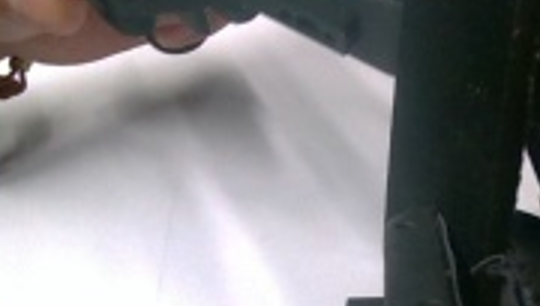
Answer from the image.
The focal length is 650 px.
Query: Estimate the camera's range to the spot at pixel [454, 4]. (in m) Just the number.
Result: 0.086
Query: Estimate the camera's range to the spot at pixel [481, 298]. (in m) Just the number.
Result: 0.083
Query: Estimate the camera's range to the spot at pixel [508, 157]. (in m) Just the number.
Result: 0.080
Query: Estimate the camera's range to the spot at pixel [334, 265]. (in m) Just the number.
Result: 0.179
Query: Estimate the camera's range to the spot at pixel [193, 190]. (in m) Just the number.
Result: 0.229
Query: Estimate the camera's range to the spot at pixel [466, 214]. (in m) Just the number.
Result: 0.087
